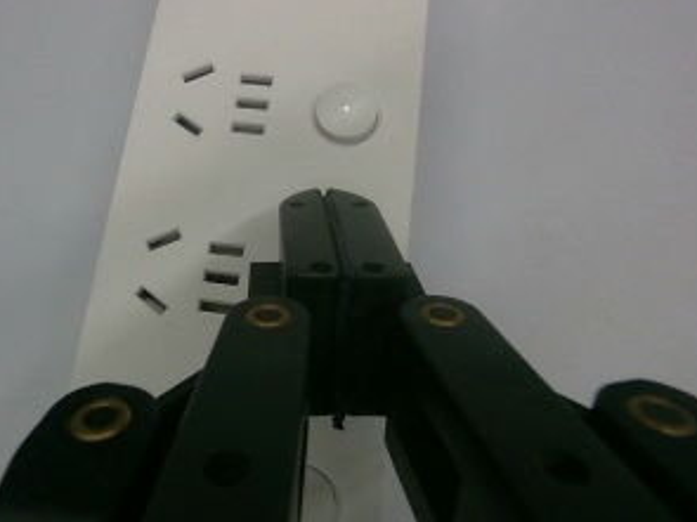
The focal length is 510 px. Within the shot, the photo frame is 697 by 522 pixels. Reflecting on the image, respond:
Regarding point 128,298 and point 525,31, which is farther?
point 525,31

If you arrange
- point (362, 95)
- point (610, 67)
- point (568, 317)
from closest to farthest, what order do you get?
point (362, 95) < point (568, 317) < point (610, 67)

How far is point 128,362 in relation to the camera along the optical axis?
3.60 inches

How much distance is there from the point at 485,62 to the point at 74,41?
0.133 meters

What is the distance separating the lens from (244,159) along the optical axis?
0.116 metres

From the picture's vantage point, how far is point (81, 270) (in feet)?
0.456

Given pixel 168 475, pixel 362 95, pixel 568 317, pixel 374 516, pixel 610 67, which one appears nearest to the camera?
pixel 168 475

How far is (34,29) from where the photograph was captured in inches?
6.27

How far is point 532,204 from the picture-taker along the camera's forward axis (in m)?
0.154

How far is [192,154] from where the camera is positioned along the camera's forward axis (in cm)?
11.5

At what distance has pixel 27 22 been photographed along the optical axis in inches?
6.30

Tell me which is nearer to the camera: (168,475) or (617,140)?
(168,475)

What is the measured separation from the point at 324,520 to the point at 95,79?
145mm

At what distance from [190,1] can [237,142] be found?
0.138 feet

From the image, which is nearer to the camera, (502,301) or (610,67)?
(502,301)

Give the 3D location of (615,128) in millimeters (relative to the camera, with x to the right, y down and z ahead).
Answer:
(78, -39, 162)

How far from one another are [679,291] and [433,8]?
112 millimetres

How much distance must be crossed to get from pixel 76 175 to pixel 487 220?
4.82 inches

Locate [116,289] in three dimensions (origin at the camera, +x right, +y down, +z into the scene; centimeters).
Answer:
(-4.8, 0.6, 10.2)

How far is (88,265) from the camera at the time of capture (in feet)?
0.458

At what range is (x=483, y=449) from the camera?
5.6 cm

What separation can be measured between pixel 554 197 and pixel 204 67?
0.103 m

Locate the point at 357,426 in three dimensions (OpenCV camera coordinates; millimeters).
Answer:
(1, 29, 92)
